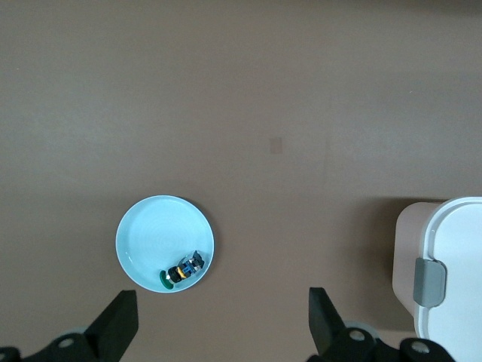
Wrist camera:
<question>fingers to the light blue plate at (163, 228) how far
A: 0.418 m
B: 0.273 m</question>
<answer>A</answer>
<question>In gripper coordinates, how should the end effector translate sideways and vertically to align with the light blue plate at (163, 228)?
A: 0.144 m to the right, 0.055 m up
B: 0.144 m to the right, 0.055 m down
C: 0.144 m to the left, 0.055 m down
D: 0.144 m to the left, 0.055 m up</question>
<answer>C</answer>
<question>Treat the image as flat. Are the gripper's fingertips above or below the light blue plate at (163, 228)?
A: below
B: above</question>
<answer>A</answer>
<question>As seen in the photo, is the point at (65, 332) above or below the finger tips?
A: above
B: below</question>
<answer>B</answer>
